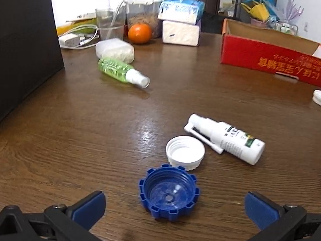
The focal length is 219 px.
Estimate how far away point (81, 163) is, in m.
0.230
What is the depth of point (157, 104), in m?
0.326
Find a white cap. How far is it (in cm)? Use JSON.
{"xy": [185, 152], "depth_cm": 23.4}
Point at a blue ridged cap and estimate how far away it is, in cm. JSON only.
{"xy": [168, 192], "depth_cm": 20.5}
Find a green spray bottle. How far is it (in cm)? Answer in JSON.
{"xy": [121, 71], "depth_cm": 35.8}
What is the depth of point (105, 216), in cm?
18.5
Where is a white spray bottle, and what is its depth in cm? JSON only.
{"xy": [225, 138], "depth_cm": 24.1}
